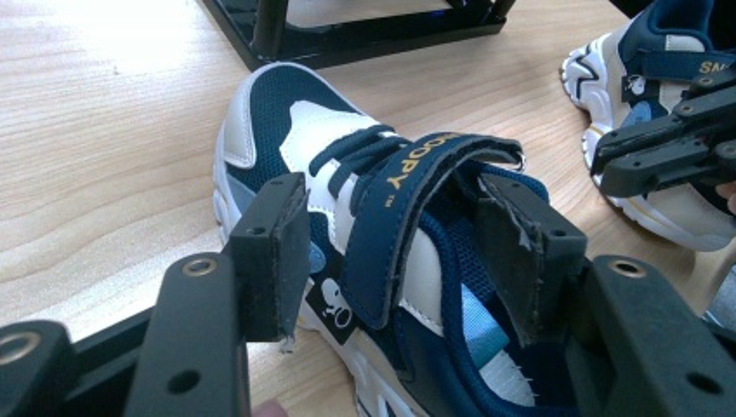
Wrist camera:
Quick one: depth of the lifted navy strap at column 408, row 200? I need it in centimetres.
Maybe 10.7 cm.
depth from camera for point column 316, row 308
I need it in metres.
Roughly 0.131 m.
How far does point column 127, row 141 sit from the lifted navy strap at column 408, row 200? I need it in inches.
It comes to 6.2 in.
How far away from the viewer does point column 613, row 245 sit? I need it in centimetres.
26.8 cm.
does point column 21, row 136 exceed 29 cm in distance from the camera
No
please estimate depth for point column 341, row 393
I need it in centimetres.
It's about 16.1 cm away.
